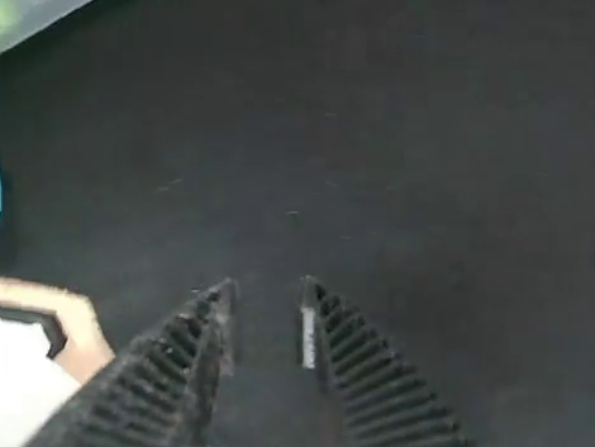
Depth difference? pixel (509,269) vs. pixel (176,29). 4.8 cm
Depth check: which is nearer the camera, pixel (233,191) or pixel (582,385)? pixel (233,191)
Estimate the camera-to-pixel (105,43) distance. 18.1 cm
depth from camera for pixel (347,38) 19.4 cm
